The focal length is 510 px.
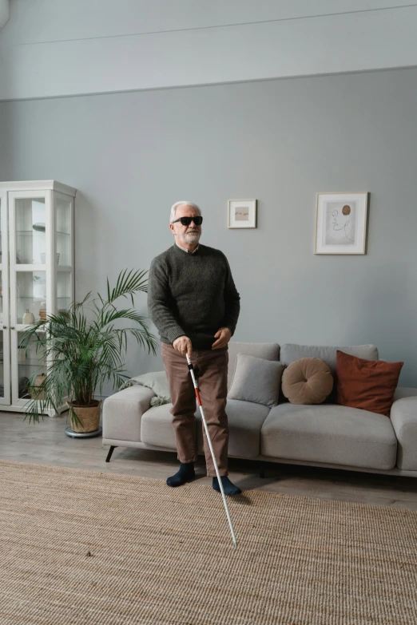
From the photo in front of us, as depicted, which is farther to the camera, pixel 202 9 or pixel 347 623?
pixel 202 9

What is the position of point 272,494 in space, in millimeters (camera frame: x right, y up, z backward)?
(341, -979, -2756)

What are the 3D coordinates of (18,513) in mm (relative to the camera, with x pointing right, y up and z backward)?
(-933, -990, -2521)

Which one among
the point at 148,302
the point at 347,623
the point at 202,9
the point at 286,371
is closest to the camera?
the point at 347,623

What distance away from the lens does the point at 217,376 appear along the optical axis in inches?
110

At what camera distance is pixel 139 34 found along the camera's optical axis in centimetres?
430

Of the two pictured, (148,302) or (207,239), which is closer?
(148,302)

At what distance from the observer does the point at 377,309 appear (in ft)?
12.8

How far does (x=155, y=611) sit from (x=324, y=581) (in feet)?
2.17

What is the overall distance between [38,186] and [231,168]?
1.60m

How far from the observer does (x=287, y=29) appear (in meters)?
3.95

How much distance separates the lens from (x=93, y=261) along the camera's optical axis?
4.59m

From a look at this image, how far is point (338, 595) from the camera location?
1901 millimetres

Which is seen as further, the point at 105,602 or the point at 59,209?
the point at 59,209

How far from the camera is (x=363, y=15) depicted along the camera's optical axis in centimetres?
379

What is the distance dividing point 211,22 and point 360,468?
11.6 feet

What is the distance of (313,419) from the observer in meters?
2.95

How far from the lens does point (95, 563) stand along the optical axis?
2.09 m

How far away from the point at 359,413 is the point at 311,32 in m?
2.87

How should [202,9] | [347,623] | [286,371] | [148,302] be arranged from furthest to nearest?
1. [202,9]
2. [286,371]
3. [148,302]
4. [347,623]

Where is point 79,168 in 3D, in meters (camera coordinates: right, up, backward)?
(-1.15, 1.29, -4.59)

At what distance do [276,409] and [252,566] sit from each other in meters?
1.23

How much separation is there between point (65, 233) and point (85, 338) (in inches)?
47.9
